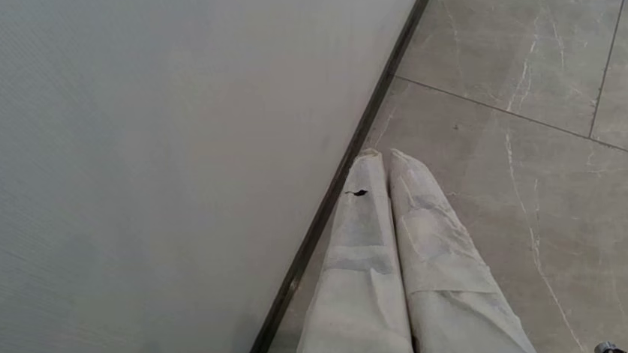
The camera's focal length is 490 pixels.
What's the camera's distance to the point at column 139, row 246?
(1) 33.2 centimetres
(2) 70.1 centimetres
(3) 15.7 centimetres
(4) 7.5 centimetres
1
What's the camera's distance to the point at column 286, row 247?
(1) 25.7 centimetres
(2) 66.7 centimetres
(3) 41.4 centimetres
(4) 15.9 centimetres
2
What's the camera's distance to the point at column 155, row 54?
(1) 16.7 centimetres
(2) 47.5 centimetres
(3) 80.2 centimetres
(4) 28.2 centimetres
4
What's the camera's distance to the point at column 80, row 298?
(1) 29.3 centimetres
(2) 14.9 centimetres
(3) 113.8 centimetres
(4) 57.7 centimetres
1
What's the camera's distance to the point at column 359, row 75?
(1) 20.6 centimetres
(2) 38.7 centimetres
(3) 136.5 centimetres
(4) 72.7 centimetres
4
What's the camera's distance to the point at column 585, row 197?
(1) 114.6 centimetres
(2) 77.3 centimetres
2
